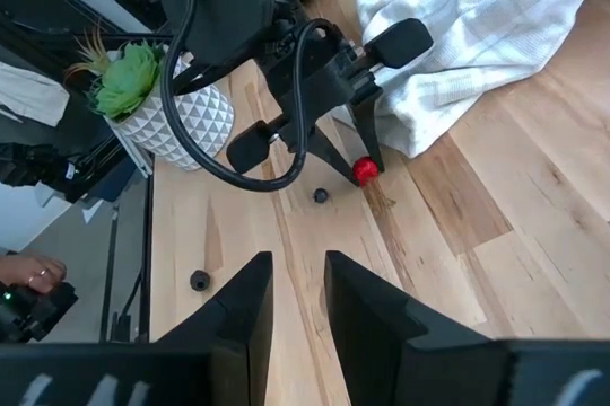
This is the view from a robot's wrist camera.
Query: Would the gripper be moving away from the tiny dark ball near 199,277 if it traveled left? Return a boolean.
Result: False
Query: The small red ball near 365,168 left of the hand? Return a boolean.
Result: False
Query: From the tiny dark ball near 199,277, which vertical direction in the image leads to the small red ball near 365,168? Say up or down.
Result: Up
